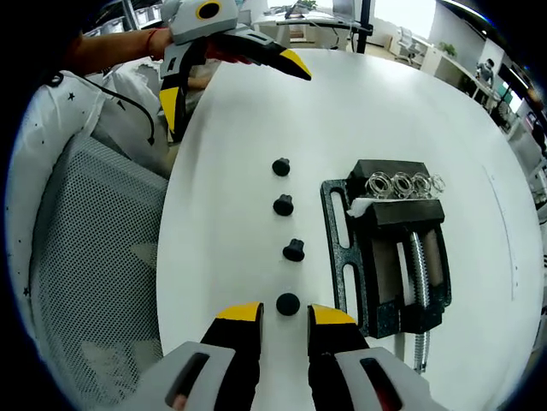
From the camera's viewpoint, the farther of the spot at [160, 197] and the spot at [132, 216] is the spot at [160, 197].
The spot at [377, 110] has a depth from the camera of 22.9 cm.
A string stretched from the spot at [290, 130] to the spot at [275, 184] would measure 8.5 cm.
As far as I can tell, the spot at [167, 207] is 18.7 cm from the camera.
Depth comparison of the spot at [275, 184] and the spot at [290, 130]: the farther is the spot at [290, 130].
Measured in 3D, the distance from the spot at [377, 110] to the spot at [305, 238] is 24.6 cm.
Measured from the camera, the spot at [305, 238] is 16.4 cm away.
From the spot at [132, 216] to the spot at [167, 207] it is 5.0 cm.
